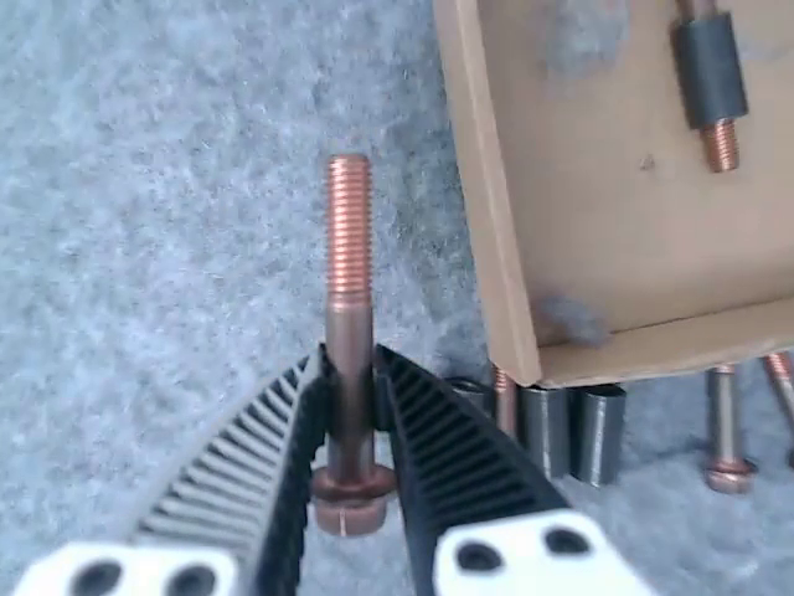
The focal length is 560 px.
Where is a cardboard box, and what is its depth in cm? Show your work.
Pixel: (484, 237)
Opposite edges: (613, 61), (613, 381)
Span in pixels = 381 - 61 = 320 px
Actual span ~ 10.5 cm
Depth = focal length * actual span / span in pixels = 560 * 10.5 / 320 = 18.4 cm
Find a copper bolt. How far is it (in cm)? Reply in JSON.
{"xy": [349, 266], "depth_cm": 12.3}
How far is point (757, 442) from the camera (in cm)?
21.1
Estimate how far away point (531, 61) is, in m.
0.186
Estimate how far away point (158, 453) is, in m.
0.211
